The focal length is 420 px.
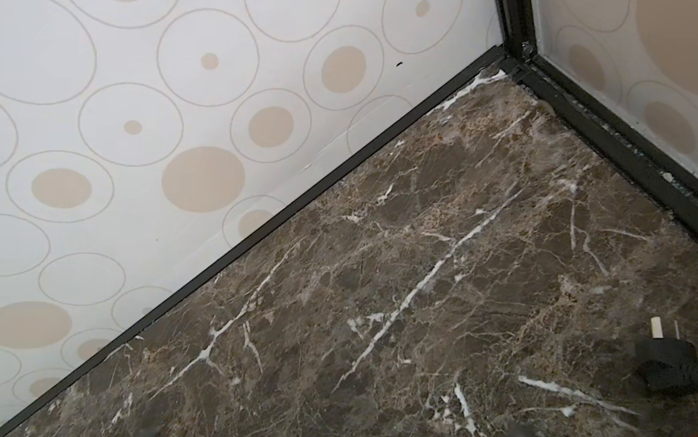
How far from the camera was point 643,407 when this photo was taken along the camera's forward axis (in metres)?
0.330

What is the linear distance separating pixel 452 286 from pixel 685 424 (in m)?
0.198

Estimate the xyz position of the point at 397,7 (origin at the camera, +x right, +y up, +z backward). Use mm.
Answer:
(54, 225, -478)

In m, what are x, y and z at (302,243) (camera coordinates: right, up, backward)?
(-0.061, -0.030, -0.549)

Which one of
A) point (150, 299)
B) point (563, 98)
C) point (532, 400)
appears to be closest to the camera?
point (532, 400)

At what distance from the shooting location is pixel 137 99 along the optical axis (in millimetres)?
436

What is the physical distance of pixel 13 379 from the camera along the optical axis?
65.0 centimetres

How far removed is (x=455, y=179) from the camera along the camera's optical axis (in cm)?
48.5

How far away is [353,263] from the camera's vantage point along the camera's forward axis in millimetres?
502

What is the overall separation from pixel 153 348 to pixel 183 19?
1.372 ft

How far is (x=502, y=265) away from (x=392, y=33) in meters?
0.279

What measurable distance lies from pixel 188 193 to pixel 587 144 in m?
0.468

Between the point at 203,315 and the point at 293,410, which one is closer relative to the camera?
the point at 293,410

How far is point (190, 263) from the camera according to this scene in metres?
0.629

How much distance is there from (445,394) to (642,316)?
175mm

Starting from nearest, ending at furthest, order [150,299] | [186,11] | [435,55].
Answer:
[186,11] < [435,55] < [150,299]

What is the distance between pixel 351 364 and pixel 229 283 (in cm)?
22.0

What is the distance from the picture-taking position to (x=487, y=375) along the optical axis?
0.387m

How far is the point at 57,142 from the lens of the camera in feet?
1.419

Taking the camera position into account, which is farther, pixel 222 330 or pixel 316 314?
pixel 222 330

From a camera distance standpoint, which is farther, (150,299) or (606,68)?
(150,299)

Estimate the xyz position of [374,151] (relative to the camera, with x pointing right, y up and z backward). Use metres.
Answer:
(0.033, 0.084, -0.565)

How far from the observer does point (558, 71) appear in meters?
0.538
